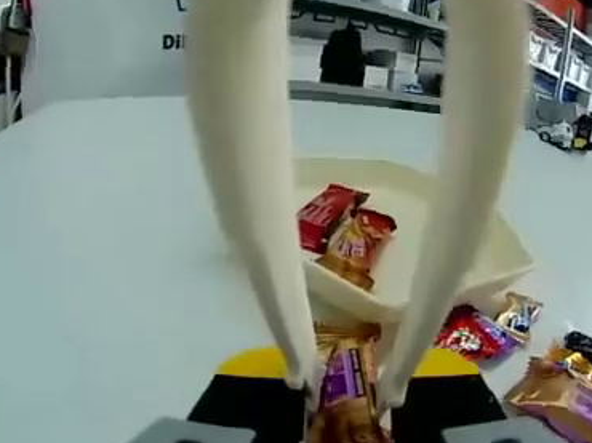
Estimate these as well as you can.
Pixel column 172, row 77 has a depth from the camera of 210.6 centimetres.
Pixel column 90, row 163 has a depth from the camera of 33.7 centimetres.
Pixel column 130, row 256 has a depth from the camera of 20.3 centimetres.
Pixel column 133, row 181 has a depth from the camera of 30.4 centimetres.
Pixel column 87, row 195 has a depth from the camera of 26.9 centimetres.
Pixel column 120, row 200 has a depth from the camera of 26.8 centimetres.
